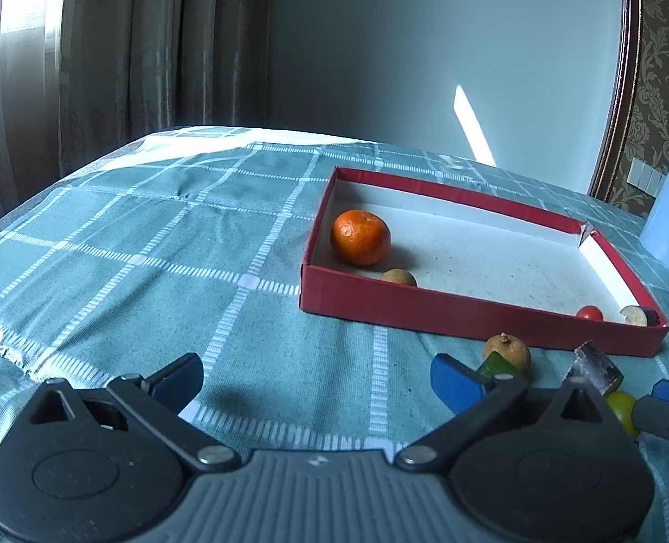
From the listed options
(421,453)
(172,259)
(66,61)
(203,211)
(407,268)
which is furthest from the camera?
(66,61)

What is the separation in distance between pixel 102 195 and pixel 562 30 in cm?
129.7

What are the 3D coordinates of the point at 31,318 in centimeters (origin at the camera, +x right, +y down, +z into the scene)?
(-19.6, 3.0, 15.9)

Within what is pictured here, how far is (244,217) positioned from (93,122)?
0.714 meters

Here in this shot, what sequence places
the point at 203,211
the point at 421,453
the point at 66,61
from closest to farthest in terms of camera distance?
the point at 421,453, the point at 203,211, the point at 66,61

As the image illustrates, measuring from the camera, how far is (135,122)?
0.715 meters

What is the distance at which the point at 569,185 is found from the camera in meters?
0.967

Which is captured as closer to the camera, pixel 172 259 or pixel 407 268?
pixel 172 259

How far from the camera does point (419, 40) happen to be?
942 millimetres

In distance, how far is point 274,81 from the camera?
117.0 cm

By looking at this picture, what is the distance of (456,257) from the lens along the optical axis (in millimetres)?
287

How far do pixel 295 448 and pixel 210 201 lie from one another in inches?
10.41

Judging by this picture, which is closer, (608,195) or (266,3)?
(608,195)

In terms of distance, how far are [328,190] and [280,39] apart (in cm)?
113.8

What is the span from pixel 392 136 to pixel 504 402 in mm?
1194

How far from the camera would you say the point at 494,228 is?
1.148 feet

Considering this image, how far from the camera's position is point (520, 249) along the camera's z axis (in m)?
0.322

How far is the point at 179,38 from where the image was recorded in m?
0.744

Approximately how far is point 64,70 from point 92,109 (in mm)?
174

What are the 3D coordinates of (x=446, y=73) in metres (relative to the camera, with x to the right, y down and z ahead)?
(0.380, -0.656, 0.970)

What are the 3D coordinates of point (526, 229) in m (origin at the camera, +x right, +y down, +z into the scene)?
(0.221, -0.048, 0.351)

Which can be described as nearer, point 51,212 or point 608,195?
point 51,212

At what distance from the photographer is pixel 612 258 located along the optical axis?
294mm
